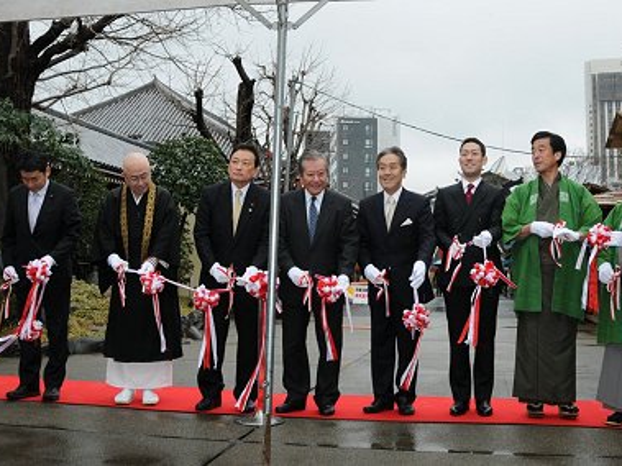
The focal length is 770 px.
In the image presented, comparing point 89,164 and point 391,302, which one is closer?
point 391,302

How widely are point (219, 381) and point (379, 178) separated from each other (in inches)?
67.3

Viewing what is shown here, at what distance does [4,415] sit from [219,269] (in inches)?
62.5

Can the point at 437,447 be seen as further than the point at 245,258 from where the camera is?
No

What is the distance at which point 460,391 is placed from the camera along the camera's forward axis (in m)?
4.91

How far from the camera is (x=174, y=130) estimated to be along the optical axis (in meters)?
27.1

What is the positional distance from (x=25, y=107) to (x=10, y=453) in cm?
907

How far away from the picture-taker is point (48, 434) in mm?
4299

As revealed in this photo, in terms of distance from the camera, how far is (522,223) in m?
4.83

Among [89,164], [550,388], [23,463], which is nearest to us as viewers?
[23,463]

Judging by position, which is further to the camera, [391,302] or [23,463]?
[391,302]

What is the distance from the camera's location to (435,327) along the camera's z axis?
13.5m

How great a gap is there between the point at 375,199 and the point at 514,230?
0.95 metres

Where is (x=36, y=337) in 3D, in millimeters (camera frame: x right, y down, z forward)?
(-1896, 722, 5380)

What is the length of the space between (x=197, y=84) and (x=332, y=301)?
1265 cm

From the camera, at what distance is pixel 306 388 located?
5.01 metres

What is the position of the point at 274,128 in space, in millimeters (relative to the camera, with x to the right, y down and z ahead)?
(-148, -428, 3168)

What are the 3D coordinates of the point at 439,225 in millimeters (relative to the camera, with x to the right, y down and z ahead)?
(851, -49, 5103)

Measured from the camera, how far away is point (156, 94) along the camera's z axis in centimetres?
2994

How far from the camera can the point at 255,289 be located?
4.74 metres

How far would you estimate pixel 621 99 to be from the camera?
3643cm

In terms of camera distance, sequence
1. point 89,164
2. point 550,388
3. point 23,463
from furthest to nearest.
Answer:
point 89,164
point 550,388
point 23,463

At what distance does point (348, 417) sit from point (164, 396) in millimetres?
1511
